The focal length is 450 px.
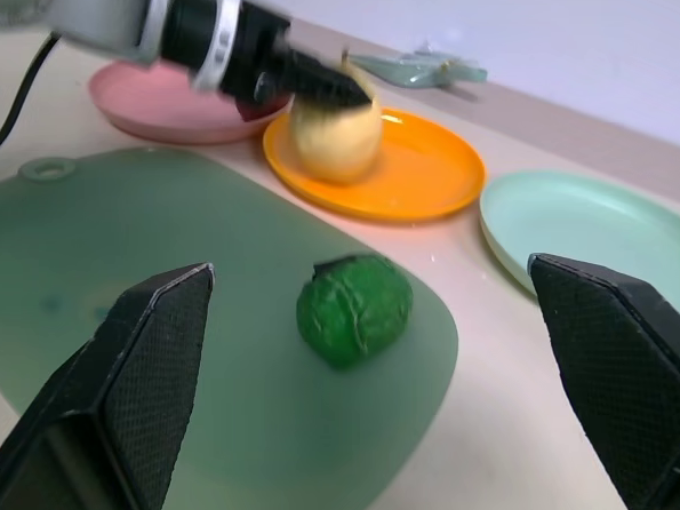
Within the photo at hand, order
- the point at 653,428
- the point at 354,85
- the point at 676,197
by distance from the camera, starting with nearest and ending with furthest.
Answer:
the point at 653,428 → the point at 354,85 → the point at 676,197

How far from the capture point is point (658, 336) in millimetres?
65

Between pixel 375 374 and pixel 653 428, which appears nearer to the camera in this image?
pixel 653 428

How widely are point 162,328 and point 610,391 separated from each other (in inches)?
2.89

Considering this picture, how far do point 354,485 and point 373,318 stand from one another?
0.071 m

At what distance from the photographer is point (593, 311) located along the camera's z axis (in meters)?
0.079

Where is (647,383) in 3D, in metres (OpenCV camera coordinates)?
(0.044, 0.019, 0.066)

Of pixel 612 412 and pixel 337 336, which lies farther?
pixel 337 336

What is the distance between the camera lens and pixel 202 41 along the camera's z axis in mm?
266

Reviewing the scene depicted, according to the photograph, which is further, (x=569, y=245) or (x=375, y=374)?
(x=569, y=245)

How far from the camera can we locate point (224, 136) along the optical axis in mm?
393

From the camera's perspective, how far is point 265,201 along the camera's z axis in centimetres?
34.1

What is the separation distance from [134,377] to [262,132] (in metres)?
0.386

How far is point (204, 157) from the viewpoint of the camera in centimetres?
37.8

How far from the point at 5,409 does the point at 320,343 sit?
0.140m

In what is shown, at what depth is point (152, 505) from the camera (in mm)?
68

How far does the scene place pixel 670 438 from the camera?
0.205 feet

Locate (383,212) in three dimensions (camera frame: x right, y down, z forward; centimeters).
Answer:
(3.2, -3.2, 33.5)

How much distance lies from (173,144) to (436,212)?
0.761 feet

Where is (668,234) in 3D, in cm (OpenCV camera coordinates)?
(26.9, -1.6, 37.5)

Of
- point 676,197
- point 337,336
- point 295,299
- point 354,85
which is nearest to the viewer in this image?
point 337,336

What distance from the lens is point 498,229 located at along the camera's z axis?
0.351 metres

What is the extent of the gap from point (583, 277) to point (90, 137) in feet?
1.324
